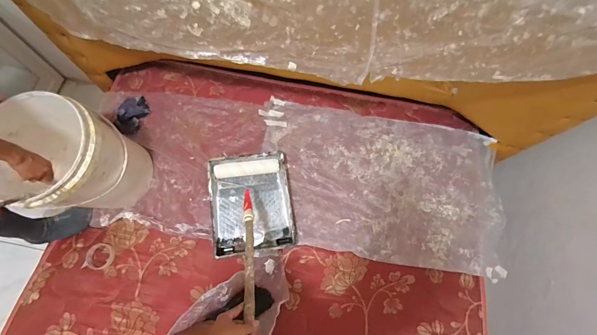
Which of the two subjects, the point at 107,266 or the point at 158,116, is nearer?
the point at 107,266

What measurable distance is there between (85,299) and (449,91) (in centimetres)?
142.4

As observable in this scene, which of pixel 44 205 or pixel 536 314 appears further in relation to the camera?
pixel 536 314

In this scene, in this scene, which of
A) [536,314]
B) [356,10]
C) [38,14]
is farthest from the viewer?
[536,314]

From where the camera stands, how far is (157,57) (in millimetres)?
1130

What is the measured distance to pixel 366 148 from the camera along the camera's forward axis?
3.704ft

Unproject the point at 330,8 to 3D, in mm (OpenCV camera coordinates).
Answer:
(77, -378, 678)

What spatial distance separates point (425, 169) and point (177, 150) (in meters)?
0.959

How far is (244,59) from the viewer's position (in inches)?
31.48

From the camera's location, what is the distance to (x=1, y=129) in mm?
780

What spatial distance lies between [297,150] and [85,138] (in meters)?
0.670

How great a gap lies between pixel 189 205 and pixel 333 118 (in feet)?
2.118

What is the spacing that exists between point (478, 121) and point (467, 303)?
65.4cm

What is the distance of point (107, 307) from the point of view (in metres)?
0.923

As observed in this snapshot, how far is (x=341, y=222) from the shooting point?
1.033 metres

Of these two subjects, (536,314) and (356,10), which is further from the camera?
(536,314)

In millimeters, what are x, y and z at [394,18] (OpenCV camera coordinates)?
(233, -362, 691)

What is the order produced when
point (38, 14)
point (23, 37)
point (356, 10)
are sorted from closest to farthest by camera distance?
point (356, 10)
point (38, 14)
point (23, 37)

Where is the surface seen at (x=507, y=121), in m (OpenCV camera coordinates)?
(0.742, -0.163, 1.009)

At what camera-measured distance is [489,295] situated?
4.082 feet

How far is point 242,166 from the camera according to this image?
41.73 inches

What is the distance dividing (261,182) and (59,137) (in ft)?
2.249

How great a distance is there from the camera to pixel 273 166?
42.59 inches
